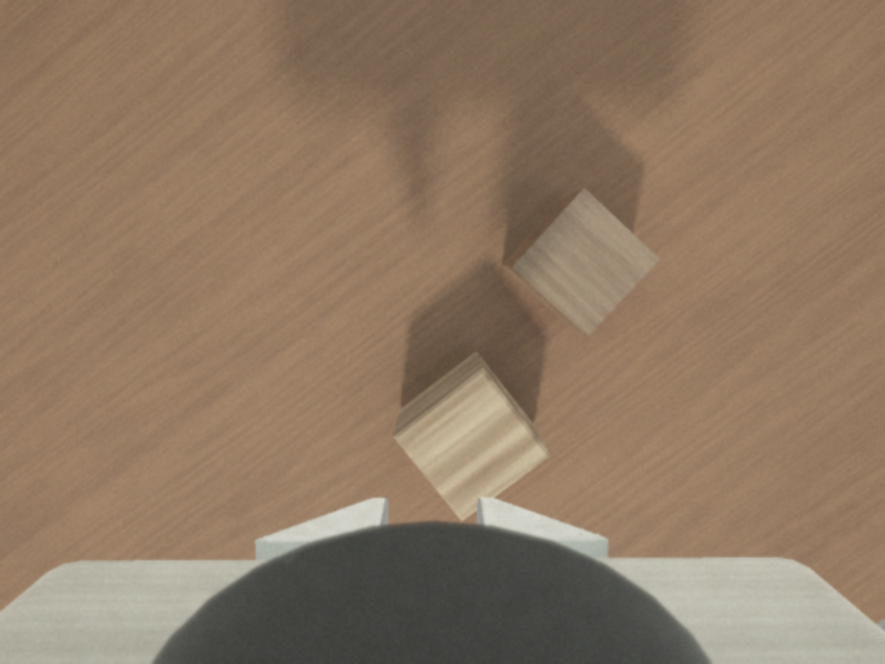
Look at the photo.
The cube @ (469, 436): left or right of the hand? right
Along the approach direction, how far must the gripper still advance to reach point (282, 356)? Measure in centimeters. 7.9
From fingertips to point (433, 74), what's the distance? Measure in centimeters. 15.0
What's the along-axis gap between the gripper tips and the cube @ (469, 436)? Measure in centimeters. 4.1
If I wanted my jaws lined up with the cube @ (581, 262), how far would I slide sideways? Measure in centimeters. 4.7 to the right
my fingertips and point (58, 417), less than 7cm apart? nope
